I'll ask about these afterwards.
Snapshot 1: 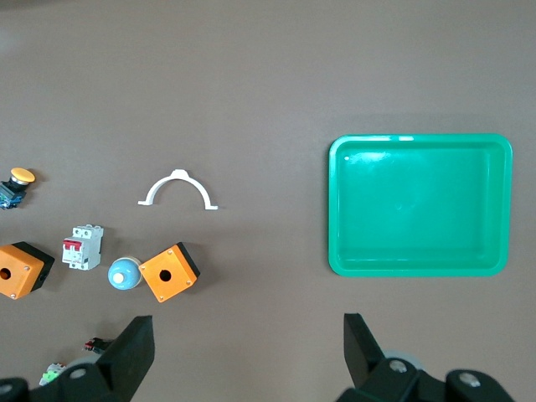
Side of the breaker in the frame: left.
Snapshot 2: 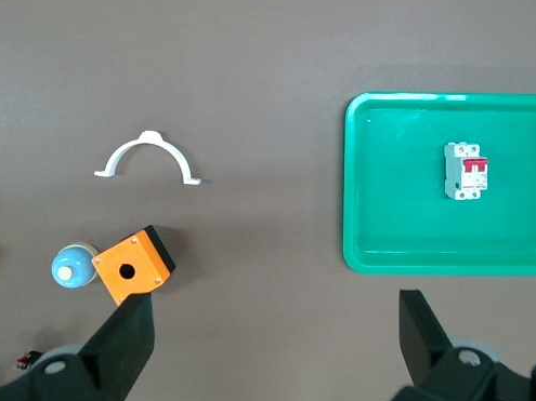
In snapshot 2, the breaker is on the right.
